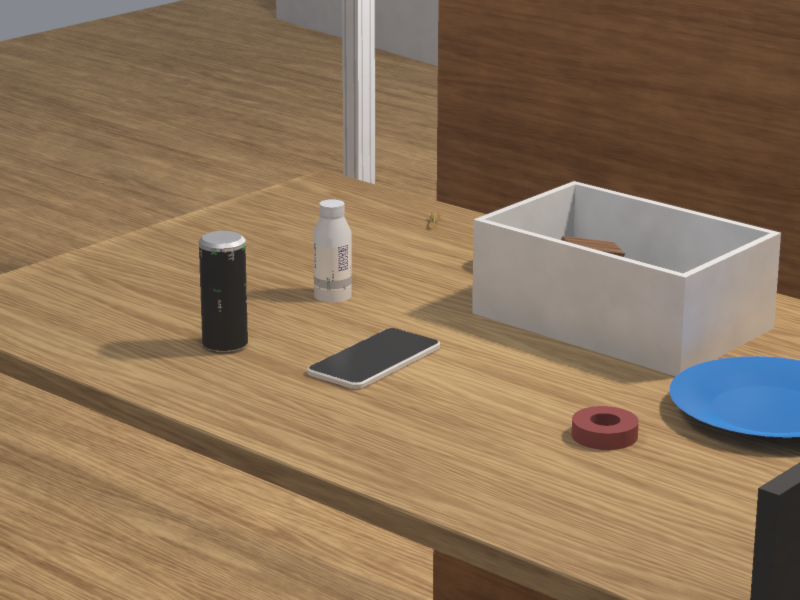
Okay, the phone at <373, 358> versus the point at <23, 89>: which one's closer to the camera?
Of the two, the phone at <373, 358> and the point at <23, 89>, the one nearest the camera is the phone at <373, 358>.
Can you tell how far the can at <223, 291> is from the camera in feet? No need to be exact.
In this image, the depth of the can at <223, 291> is roughly 8 feet.
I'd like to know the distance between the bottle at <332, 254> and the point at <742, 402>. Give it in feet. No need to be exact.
The 3D distance between the bottle at <332, 254> and the point at <742, 402> comes to 2 feet.
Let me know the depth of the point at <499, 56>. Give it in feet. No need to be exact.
Relative to the camera, the point at <499, 56> sits at a depth of 10 feet.
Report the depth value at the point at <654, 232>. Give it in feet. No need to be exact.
The point at <654, 232> appears at a camera distance of 8 feet.
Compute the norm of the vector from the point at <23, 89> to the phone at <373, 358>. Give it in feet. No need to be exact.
From the point at <23, 89> to the phone at <373, 358> it is 15 feet.
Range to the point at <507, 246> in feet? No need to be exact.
The estimated depth of the point at <507, 246> from the camera is 8 feet.
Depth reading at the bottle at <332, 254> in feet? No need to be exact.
The bottle at <332, 254> appears at a camera distance of 8 feet.
